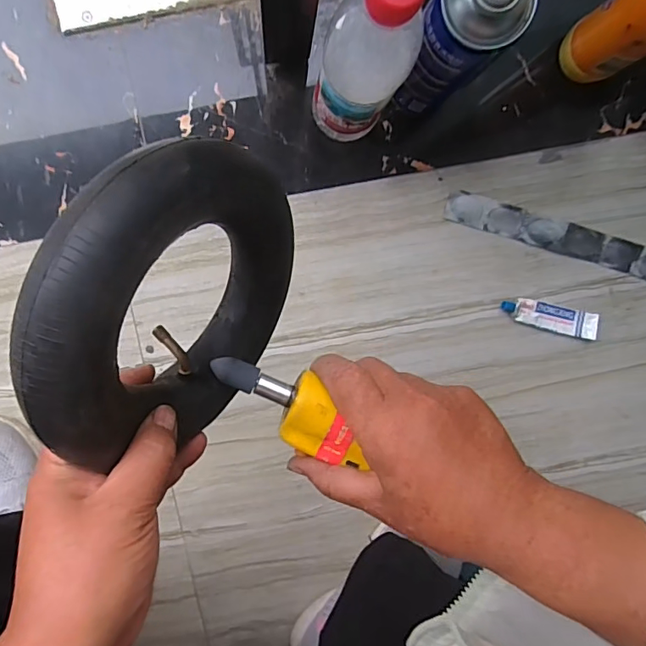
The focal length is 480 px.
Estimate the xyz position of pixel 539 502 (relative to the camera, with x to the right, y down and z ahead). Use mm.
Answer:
(108, 90, 251)

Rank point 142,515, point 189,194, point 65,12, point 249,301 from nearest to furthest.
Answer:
1. point 189,194
2. point 142,515
3. point 249,301
4. point 65,12

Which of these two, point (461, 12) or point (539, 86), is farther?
point (539, 86)

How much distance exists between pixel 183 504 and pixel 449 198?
43.4cm

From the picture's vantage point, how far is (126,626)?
0.703ft

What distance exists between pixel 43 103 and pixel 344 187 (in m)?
0.307

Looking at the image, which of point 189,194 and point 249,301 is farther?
point 249,301

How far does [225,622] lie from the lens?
0.548m

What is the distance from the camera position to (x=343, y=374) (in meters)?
0.275

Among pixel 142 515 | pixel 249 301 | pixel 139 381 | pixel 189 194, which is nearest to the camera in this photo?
pixel 189 194

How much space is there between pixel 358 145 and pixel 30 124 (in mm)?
323

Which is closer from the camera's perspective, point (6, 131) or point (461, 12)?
point (461, 12)

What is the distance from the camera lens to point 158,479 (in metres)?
0.229

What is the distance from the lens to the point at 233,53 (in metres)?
0.464

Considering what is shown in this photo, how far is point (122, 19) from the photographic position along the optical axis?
45.0cm

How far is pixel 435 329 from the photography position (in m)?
0.521

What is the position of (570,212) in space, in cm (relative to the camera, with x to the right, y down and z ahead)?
(25.3, -11.4, 51.4)

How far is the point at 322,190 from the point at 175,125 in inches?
6.27

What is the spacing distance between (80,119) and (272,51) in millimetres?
199

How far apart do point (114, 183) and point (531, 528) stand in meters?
0.245

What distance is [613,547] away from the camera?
0.241 metres

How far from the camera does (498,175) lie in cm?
50.2

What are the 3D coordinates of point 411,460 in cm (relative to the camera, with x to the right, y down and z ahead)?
(4.4, 7.0, 24.8)
